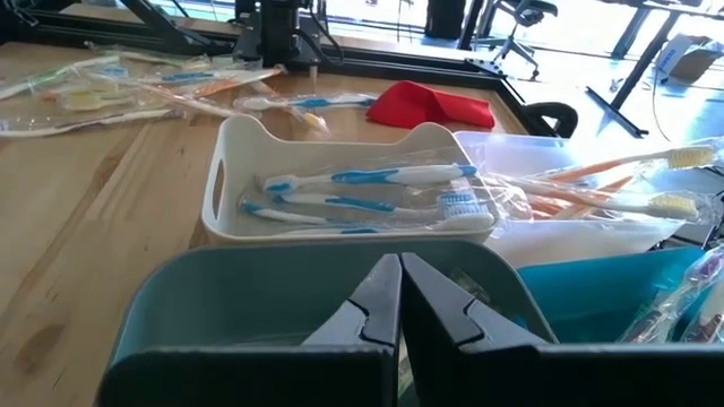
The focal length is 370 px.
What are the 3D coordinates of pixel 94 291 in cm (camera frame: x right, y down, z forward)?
(-18.8, 6.0, 24.9)

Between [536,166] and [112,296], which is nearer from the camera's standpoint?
[112,296]

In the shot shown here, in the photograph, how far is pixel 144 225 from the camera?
29.7 cm

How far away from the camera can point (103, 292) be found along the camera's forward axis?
249mm

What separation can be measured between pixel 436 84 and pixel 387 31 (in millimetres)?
3130

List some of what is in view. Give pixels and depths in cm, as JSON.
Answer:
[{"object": "dark teal plastic bin", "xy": [216, 296], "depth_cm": 20.8}]

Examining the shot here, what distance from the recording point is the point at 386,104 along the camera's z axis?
48.1 cm

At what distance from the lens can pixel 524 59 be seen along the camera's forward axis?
3.42 meters

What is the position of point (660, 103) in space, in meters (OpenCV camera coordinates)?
(2.516, -0.865, 3.142)

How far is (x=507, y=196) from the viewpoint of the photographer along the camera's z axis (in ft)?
0.83

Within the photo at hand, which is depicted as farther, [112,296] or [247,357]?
[112,296]

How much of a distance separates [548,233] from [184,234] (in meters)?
0.29

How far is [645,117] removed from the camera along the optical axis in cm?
284.5

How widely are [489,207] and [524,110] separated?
0.36 m

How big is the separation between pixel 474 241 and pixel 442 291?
15.9 centimetres

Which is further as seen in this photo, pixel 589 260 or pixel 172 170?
pixel 172 170

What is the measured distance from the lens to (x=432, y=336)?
0.07 metres

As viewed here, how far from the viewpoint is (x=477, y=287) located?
228 mm
